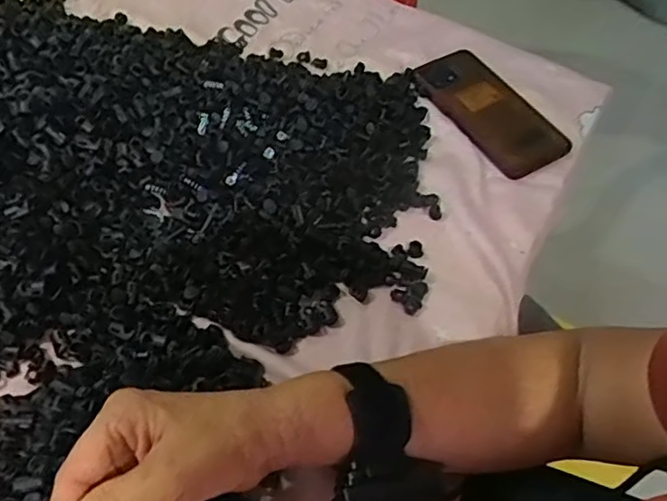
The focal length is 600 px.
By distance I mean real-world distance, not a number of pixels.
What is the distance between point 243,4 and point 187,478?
54.4 cm

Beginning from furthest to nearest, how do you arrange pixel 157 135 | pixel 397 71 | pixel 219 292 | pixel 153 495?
1. pixel 397 71
2. pixel 157 135
3. pixel 219 292
4. pixel 153 495

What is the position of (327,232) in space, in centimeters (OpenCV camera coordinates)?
(-0.5, -1.4, 48.6)

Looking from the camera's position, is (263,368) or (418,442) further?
(263,368)

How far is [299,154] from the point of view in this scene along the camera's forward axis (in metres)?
0.51

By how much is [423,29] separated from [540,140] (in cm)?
18.7

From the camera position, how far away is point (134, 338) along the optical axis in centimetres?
42.7

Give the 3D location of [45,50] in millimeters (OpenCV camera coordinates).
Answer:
(-255, -178, 534)

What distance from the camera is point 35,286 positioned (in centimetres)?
43.4

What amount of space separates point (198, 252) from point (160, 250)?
1.15 inches

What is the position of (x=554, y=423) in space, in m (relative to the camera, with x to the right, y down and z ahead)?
(0.139, 0.109, 0.379)

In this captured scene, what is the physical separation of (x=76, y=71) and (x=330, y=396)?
378 mm

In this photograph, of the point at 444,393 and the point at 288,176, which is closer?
the point at 444,393

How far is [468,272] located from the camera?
489mm

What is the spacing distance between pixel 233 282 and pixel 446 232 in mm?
182

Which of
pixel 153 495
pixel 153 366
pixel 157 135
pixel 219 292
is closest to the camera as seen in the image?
pixel 153 495

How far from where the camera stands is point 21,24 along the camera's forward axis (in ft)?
1.83

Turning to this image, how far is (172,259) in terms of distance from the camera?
0.47m

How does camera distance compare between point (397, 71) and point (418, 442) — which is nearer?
point (418, 442)

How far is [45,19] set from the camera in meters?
0.57

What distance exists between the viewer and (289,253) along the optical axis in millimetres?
477

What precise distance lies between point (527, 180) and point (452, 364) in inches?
9.38

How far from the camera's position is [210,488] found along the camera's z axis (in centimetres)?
30.7
